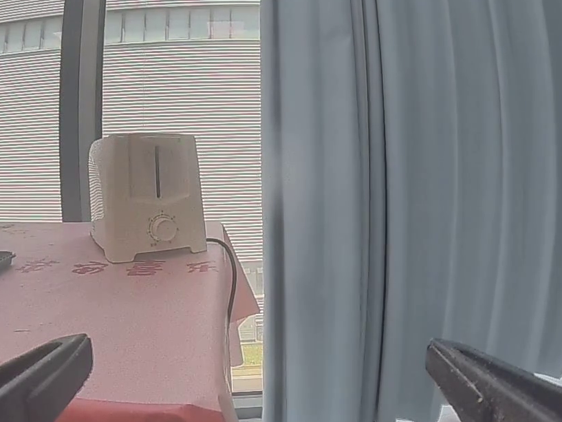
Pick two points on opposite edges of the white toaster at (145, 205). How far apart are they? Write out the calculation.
Physical span ≈ 15.2 cm
Edge pixels: (138, 133), (150, 252)
Span in the image = √((150 - 138)² + (252 - 133)²) = 120 px
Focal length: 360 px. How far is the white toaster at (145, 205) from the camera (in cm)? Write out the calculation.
Distance = focal length · physical span / span in the image = 360 · 15.2 / 120 = 45.6 cm
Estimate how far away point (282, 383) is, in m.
0.892
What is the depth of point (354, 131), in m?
0.832
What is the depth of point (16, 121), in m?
1.052
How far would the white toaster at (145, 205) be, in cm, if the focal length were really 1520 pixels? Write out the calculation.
Distance = focal length · physical span / span in the image = 1520 · 15.2 / 120 = 192.5 cm
